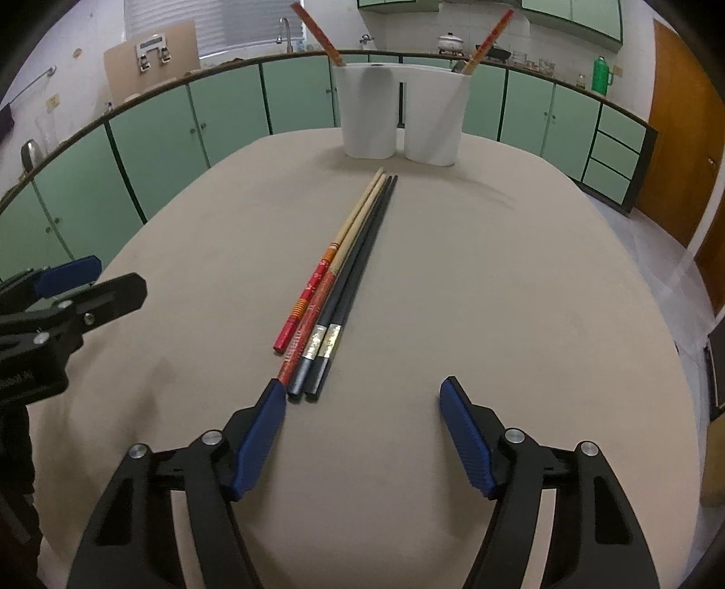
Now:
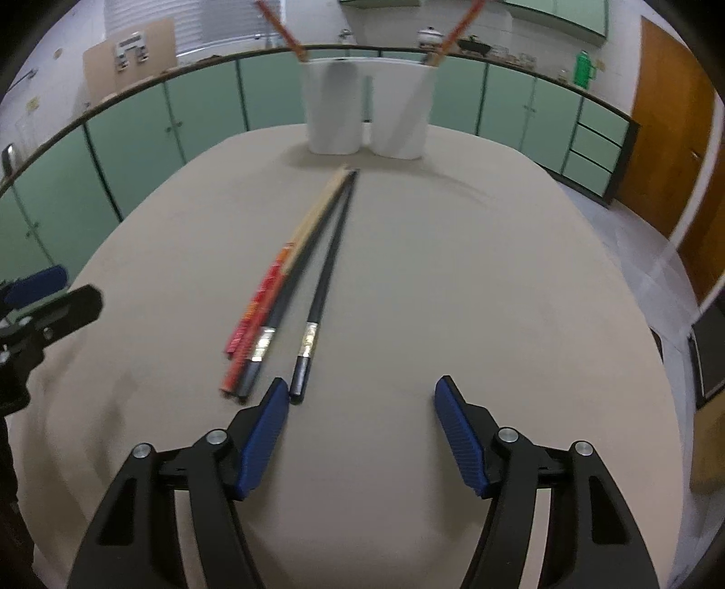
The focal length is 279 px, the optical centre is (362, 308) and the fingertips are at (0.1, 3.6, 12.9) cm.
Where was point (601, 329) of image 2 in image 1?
[622, 332]
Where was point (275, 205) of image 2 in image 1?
[314, 206]
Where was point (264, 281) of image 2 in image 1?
[312, 279]
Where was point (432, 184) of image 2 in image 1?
[464, 190]
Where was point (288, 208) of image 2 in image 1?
[328, 209]
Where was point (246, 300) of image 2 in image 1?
[293, 298]
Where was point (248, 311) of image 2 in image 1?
[297, 308]
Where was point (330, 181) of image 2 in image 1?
[370, 185]
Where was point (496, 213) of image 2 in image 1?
[528, 219]
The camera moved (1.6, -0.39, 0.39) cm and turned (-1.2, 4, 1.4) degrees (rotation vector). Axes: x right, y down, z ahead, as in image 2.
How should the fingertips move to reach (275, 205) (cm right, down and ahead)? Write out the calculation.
Same point in image 1: (314, 206)
Lens distortion: too large to triangulate
Depth ≈ 22.6 cm
Right of the camera ≈ -7.7 cm
Down from the camera ≈ -9.2 cm
From the fingertips = (right, down, depth) - fingertips = (-7.7, -9.2, 22.6) - (0.1, 3.6, 12.9) = (-7.8, -12.8, 9.7) cm
Between the fingers? no
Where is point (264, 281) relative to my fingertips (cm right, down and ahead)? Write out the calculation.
Same point in image 1: (312, 279)
Lens distortion: too large to triangulate
Depth ≈ 16.3 cm
Right of the camera ≈ -6.0 cm
Down from the camera ≈ -1.7 cm
From the fingertips = (right, down, depth) - fingertips = (-6.0, -1.7, 16.3) - (0.1, 3.6, 12.9) = (-6.1, -5.3, 3.4) cm
Between the fingers? no
